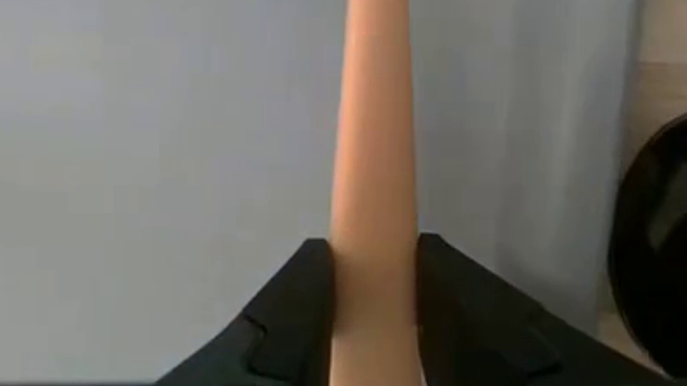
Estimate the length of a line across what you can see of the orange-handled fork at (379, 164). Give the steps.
Actual size ~ 1.4 cm
Opposite edges: (334, 164), (415, 164)
Size in pixels = 415 - 334 = 81 px
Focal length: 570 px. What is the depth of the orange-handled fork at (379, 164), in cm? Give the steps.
Depth = focal length * actual size / size in pixels = 570 * 1.4 / 81 = 9.9 cm
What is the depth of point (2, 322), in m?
0.184
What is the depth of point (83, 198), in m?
0.161
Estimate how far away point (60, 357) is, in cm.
16.9
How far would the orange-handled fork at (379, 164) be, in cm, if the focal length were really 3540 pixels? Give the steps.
Depth = focal length * actual size / size in pixels = 3540 * 1.4 / 81 = 61.2 cm
